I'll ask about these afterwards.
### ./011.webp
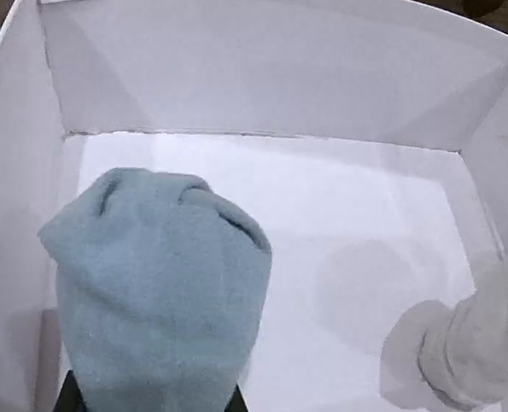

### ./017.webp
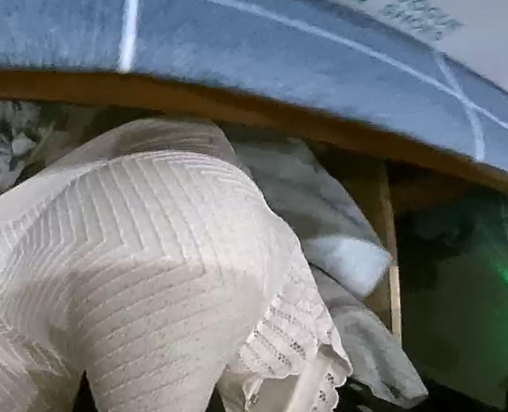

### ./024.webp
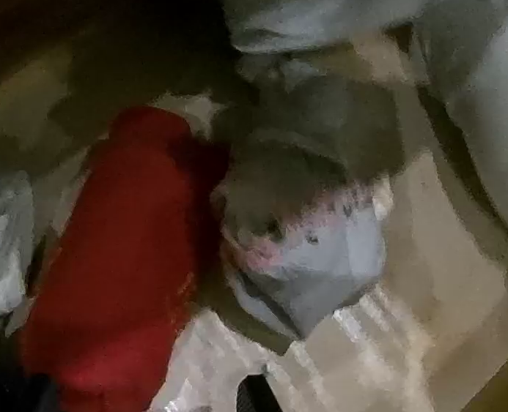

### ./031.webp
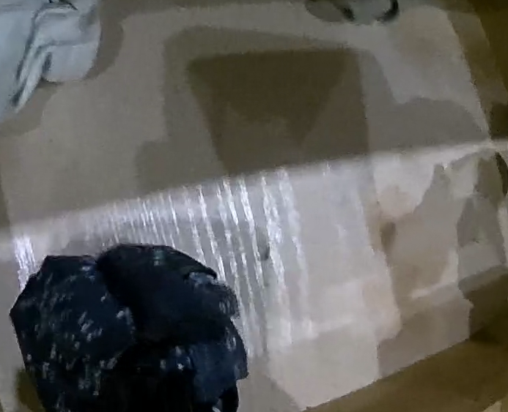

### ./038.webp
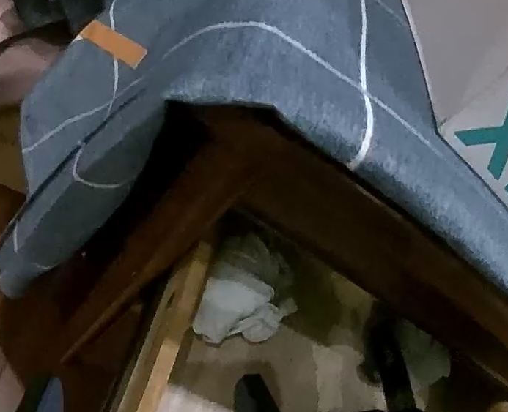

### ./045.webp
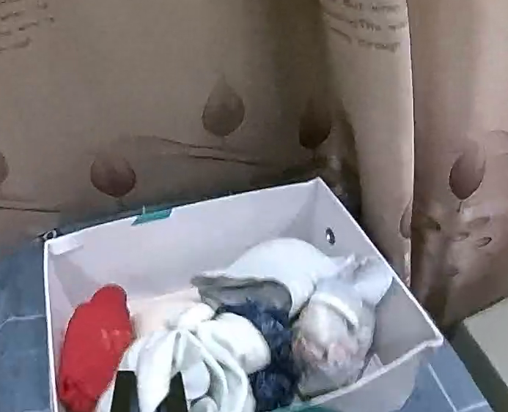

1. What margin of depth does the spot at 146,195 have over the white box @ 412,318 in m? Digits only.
0.237
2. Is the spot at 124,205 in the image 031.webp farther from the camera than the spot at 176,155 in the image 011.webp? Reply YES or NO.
NO
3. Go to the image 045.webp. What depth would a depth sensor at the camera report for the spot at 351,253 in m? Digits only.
0.441
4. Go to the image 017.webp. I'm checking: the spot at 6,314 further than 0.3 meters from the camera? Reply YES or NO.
NO
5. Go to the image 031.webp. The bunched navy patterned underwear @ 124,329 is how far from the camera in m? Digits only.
0.123
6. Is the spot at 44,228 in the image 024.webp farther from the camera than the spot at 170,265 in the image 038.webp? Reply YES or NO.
NO
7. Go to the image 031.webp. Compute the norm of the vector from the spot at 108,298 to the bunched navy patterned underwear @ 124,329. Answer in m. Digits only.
0.011
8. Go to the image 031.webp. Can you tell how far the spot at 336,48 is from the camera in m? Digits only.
0.201
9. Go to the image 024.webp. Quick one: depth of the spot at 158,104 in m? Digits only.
0.207
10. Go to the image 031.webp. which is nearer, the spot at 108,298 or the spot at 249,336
spot at 108,298
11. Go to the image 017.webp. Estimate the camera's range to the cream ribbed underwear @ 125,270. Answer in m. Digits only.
0.109
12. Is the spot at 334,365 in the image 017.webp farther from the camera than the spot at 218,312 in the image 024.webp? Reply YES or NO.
NO
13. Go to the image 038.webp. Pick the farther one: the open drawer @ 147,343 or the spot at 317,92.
open drawer @ 147,343
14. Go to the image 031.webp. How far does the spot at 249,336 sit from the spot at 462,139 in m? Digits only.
0.154
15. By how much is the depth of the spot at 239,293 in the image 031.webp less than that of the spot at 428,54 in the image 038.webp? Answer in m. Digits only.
0.035
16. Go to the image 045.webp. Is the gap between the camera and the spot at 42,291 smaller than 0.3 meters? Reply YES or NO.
NO
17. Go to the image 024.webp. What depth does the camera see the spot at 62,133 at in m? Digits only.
0.199
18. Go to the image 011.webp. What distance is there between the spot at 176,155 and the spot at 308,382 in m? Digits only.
0.149
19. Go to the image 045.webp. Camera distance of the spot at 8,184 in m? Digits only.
0.497
